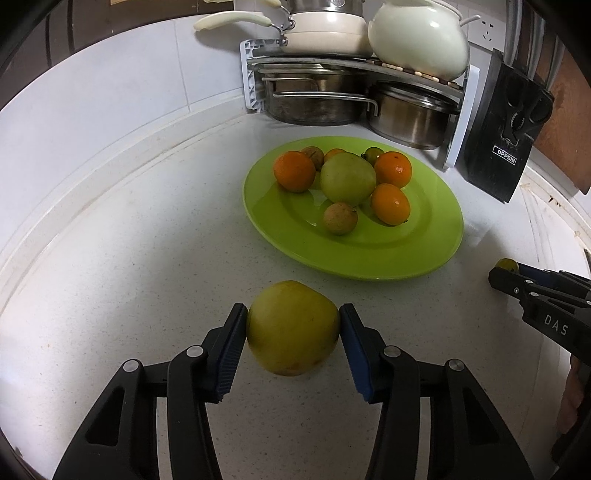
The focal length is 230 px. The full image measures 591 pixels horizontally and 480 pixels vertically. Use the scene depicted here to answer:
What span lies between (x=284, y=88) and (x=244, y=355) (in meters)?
0.374

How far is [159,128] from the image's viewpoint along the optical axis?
29.6 cm

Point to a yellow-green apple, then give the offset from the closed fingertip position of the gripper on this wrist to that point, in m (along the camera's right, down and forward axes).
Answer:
(292,328), offset (0.000, -0.001, -0.036)

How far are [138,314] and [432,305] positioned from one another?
0.227 meters

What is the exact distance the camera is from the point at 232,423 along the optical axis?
0.101m

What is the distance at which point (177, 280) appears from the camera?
16.5cm

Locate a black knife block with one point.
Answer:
(502, 140)

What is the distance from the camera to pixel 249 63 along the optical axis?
12.43 inches

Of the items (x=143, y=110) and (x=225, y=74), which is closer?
(x=143, y=110)

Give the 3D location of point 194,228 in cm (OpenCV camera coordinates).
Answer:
(-9.3, -2.1, 20.1)

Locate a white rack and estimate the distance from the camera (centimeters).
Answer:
(247,77), 34.1 centimeters

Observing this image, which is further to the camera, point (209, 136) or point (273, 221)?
point (209, 136)

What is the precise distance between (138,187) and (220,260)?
0.682 feet

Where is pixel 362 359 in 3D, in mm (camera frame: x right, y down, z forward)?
(25, 39, 72)

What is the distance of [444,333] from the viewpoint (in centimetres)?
12.9

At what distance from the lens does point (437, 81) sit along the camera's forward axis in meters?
0.191

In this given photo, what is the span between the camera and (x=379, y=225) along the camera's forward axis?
18.9 cm

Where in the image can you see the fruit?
(506, 264)

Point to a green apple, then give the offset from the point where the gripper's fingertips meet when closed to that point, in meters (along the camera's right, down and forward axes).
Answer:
(347, 177), offset (0.044, -0.094, 0.044)

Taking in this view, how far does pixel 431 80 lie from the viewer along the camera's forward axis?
18.7cm

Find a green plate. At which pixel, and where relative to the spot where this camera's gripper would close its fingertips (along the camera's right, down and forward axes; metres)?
(406,254), offset (0.086, -0.031, 0.026)

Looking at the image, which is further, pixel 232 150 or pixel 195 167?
pixel 232 150

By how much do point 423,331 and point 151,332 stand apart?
19.5cm
